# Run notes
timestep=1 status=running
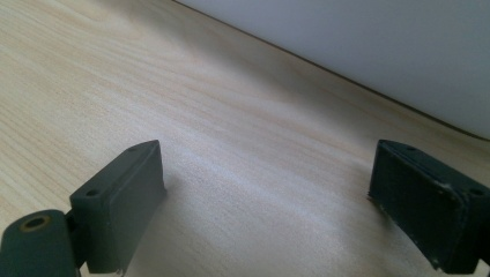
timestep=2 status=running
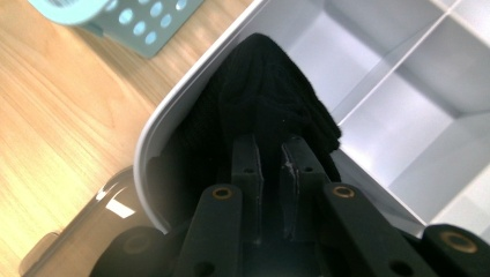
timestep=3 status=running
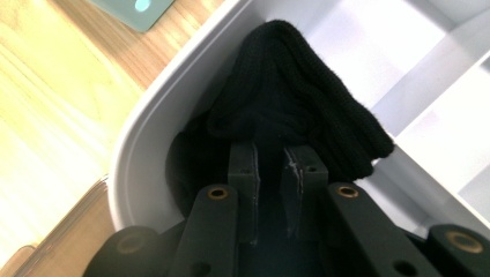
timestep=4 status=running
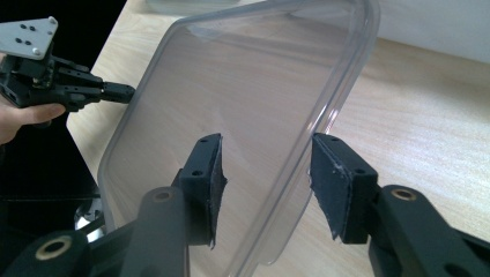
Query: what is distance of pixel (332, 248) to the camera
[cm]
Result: about 15.2 cm
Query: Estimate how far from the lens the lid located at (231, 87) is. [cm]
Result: about 24.5 cm
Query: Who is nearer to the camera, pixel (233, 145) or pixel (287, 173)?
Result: pixel (287, 173)
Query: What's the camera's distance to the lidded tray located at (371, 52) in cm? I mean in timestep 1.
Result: about 10.7 cm
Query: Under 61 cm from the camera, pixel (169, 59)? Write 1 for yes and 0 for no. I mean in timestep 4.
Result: 1
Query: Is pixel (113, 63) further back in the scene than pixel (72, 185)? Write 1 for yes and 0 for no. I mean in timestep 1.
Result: 1
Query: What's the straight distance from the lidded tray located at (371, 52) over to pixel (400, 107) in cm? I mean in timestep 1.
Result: about 3.3 cm
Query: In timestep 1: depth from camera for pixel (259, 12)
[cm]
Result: about 12.4 cm
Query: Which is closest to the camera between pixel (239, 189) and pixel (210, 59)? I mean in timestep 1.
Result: pixel (239, 189)
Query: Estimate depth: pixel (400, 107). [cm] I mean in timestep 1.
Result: about 12.0 cm
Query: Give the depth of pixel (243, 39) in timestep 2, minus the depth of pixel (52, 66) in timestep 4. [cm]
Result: -19.3 cm
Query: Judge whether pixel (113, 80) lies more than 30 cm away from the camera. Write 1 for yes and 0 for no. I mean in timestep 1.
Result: 0
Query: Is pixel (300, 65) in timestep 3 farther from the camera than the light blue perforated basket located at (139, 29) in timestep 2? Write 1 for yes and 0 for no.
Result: 0
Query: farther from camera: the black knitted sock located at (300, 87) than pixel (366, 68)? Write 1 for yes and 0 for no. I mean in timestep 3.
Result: 0
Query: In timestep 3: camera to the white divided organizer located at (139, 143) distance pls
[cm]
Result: about 7.7 cm
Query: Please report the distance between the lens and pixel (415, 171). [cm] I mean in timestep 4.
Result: about 13.8 cm
